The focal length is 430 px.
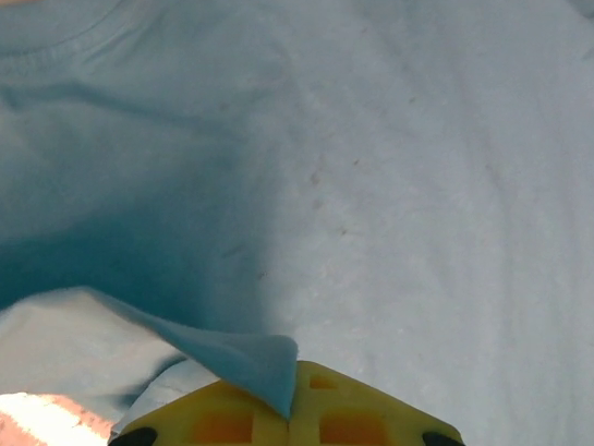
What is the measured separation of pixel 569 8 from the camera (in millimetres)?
298

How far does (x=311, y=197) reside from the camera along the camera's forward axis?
0.805ft

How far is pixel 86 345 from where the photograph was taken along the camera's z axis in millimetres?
197

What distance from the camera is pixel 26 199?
19.1 cm

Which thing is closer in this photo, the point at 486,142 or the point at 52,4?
the point at 52,4

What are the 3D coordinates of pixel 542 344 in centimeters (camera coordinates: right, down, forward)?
(19.5, 9.6, 33.9)

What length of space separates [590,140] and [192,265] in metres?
0.307

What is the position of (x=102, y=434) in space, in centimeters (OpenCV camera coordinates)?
(-10.3, 11.3, 21.9)

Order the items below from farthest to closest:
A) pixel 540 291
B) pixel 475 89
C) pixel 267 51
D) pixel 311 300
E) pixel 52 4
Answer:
pixel 540 291 → pixel 475 89 → pixel 311 300 → pixel 267 51 → pixel 52 4

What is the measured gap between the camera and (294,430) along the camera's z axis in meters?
0.063

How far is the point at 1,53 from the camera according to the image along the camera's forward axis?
0.590 feet

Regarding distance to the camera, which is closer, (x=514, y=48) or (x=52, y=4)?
(x=52, y=4)

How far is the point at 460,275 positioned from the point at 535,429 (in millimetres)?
168

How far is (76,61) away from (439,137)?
21.0 cm

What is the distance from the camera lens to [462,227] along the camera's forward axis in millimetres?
291

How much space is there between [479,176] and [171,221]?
204 mm

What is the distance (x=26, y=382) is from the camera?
0.198 m
